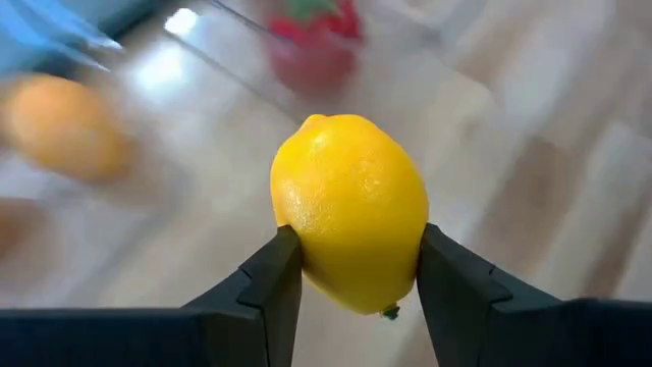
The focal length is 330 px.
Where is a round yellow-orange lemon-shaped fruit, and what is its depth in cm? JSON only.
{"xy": [62, 128], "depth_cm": 19.2}
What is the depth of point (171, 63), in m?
0.270
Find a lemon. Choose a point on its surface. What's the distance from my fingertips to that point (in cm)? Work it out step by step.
Where the fingertips would meet: at (358, 244), depth: about 11.0 cm
Lemon: at (349, 198), depth: about 9.4 cm
Forward = object depth - fingertip depth = 9.4 - 11.0 = -1.6 cm
Right of the fingertips: about -0.4 cm
Down from the fingertips: about -1.6 cm
Total distance = sqrt(forward^2 + right^2 + down^2) = sqrt((-1.6)^2 + (-0.4)^2 + (-1.6)^2) = 2.3 cm
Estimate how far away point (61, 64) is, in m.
0.266
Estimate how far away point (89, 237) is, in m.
0.211
